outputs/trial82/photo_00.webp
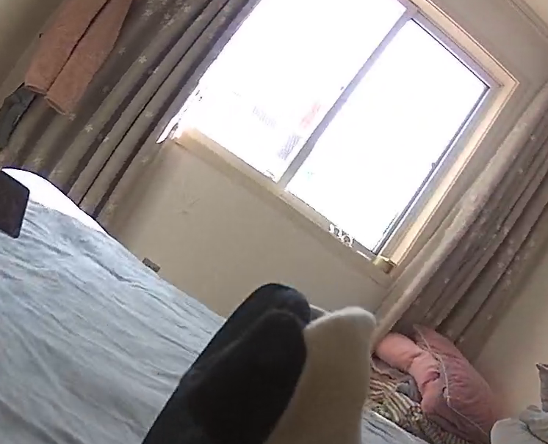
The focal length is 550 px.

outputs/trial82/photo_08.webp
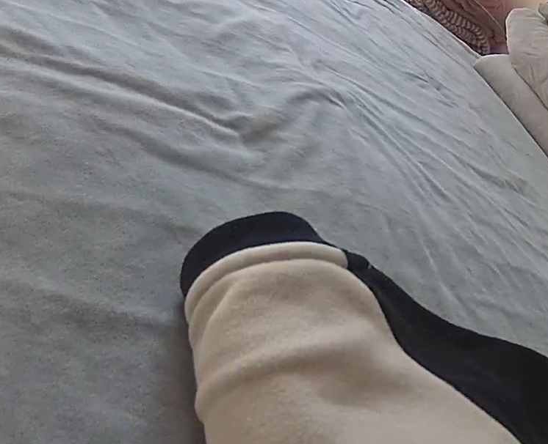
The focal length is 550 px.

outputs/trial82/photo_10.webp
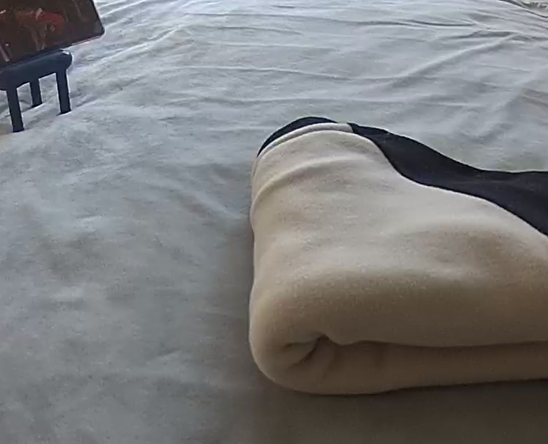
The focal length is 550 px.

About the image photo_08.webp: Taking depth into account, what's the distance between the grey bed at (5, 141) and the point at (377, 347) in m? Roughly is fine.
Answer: 0.2 m
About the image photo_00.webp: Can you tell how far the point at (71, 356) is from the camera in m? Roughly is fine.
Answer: 0.6 m
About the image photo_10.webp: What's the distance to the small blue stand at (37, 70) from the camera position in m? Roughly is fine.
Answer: 0.4 m
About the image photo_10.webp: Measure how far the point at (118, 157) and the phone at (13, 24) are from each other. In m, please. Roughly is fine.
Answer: 0.2 m
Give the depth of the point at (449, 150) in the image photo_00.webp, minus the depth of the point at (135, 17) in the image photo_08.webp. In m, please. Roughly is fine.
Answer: 2.5 m
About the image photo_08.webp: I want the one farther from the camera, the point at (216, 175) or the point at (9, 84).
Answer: the point at (216, 175)
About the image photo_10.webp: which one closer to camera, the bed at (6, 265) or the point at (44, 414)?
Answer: the point at (44, 414)
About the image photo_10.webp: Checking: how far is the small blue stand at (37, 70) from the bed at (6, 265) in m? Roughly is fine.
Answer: 0.2 m
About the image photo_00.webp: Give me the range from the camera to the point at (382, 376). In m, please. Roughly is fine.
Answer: 2.4 m
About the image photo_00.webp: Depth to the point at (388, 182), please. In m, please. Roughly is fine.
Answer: 2.9 m
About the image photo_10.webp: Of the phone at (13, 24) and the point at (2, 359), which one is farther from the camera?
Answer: the phone at (13, 24)
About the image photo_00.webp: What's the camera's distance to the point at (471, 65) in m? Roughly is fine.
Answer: 2.9 m
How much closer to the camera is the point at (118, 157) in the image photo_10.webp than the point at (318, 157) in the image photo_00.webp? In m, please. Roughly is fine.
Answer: 2.4 m
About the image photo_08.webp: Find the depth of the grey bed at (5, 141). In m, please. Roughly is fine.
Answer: 0.2 m
